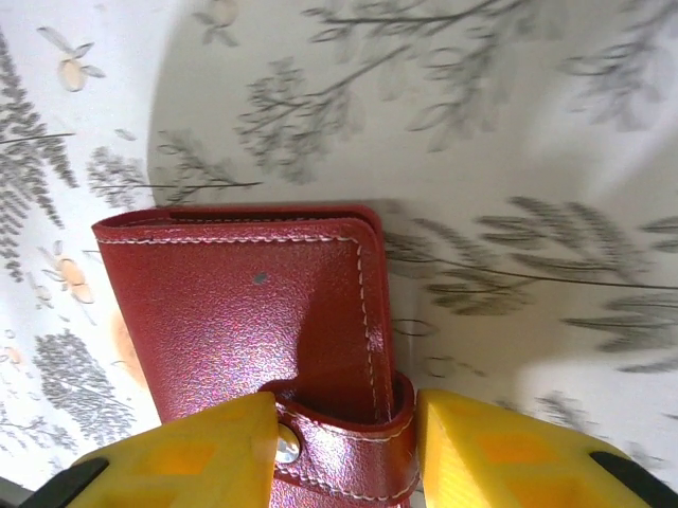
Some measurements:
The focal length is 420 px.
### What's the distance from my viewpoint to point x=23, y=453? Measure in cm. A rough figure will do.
roughly 23 centimetres

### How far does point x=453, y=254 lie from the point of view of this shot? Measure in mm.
roughly 84 millimetres

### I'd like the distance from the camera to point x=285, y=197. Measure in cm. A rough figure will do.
roughly 10 centimetres

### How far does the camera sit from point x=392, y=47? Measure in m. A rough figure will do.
roughly 0.07 metres

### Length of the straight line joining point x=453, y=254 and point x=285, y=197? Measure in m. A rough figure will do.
roughly 0.04 metres

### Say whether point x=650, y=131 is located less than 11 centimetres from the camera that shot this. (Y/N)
Y

